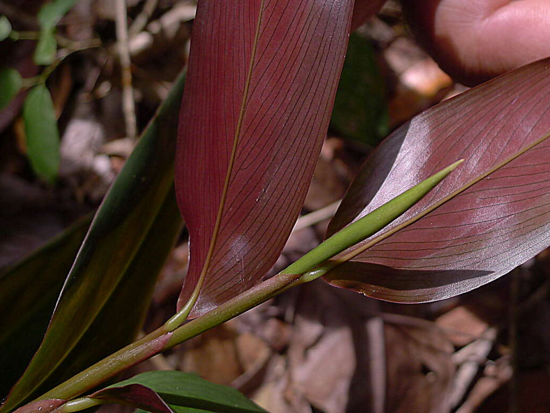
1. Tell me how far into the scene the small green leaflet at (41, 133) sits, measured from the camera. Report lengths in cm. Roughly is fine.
16
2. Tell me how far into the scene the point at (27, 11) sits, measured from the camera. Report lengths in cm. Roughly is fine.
20
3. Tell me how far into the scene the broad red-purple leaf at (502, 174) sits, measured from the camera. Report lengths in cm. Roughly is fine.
11
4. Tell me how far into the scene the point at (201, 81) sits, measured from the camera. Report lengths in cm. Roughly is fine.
11
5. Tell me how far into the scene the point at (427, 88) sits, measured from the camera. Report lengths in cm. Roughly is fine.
22
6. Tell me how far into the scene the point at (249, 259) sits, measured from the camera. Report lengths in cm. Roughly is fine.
10
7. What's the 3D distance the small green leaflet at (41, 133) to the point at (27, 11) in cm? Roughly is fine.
6
